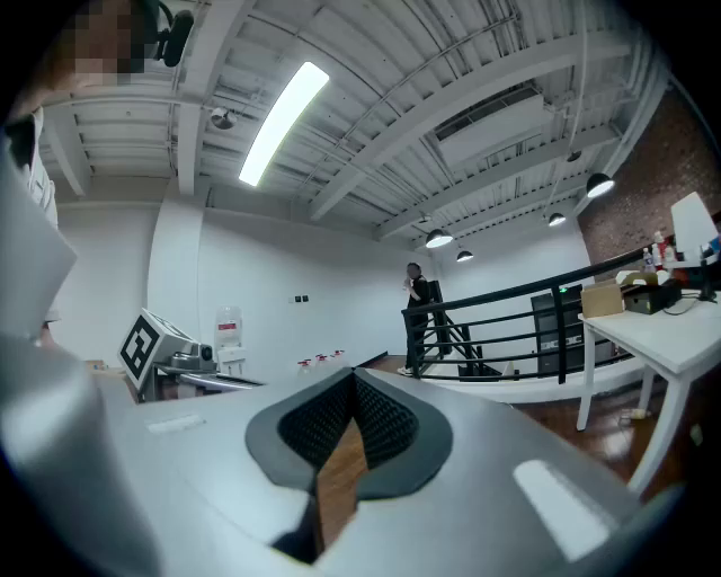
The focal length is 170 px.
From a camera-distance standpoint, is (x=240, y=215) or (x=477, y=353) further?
(x=477, y=353)

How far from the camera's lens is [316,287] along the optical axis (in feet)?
8.787

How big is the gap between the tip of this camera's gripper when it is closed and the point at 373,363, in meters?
3.392

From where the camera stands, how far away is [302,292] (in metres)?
2.500

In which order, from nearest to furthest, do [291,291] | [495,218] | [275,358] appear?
1. [275,358]
2. [291,291]
3. [495,218]

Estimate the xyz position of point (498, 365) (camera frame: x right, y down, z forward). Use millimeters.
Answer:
(4715, 2725, 4371)

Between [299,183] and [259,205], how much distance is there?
0.677 meters

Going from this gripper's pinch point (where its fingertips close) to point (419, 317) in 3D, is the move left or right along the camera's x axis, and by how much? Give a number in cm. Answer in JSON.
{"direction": "right", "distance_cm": 82.2}

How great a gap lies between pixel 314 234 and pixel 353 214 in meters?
1.064

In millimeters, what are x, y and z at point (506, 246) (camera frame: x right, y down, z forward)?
(5022, -1266, 4561)

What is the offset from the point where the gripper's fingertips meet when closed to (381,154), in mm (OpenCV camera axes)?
(289, -1534, 1563)

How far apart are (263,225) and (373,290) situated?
2.412 metres

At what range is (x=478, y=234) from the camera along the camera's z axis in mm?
5227

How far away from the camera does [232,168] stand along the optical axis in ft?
5.432

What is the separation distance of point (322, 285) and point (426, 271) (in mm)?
4250

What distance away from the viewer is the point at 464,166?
185.8 cm

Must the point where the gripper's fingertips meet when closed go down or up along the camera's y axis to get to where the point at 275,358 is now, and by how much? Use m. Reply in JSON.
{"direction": "down", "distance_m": 0.935}

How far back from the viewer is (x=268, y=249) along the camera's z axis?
2.250m

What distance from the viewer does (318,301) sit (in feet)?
8.718

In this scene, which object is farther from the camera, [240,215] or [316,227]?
[316,227]

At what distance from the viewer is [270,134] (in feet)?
3.084

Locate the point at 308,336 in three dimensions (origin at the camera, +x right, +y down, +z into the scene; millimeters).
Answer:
(-723, 780, 2414)

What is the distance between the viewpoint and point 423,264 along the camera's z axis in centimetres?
565.5

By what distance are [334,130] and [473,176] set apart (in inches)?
102.07

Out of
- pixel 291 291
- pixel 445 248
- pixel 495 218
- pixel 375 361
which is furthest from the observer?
pixel 445 248

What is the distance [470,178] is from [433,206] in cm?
90.2

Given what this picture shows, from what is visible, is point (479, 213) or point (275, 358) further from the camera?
point (479, 213)
